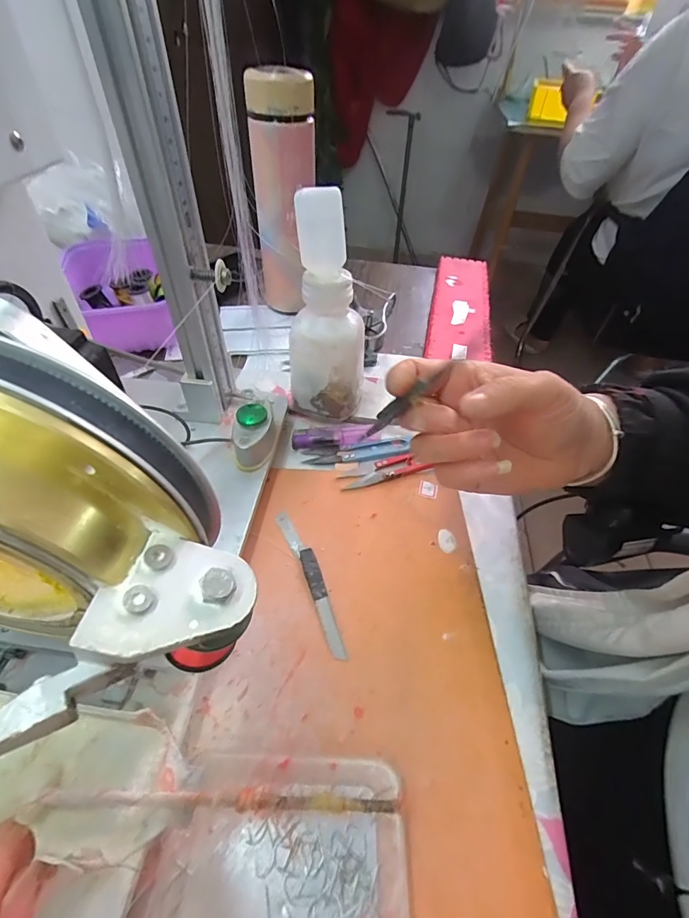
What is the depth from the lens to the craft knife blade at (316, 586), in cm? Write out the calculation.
Edges: (285, 513), (345, 659)
Real size across the line of sight ≈ 10.7 cm
Size in the image = √((345 − 285)² + (659 − 513)²) = 158 px
Focal length ≈ 420 px
Depth = focal length × real size / size in the image = 420 × 10.7 / 158 = 28.4 cm
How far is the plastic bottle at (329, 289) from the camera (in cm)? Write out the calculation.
Edges: (328, 187), (328, 419)
Real size across the line of sight ≈ 18.9 cm
Size in the image = 419 − 187 = 232 px
Depth = focal length × real size / size in the image = 420 × 18.9 / 232 = 34.2 cm
